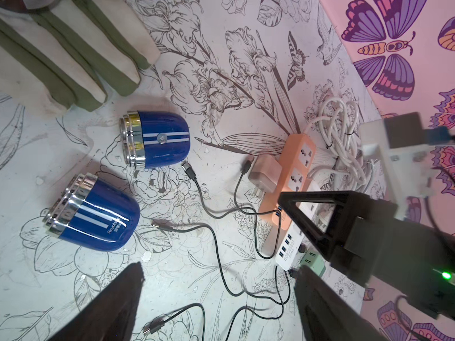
the pale pink charger adapter, width
I need it in centimeters.
Answer:
4.5 cm
Tell me how far into the scene the small plug at (186, 166) sits, measured from the camera. I need it in centimeters.
Answer:
24.9 cm
Between the small plug at (186, 166) and the pale pink charger adapter at (266, 172), how far is it? I need it in centimeters.
Answer:
12.3 cm
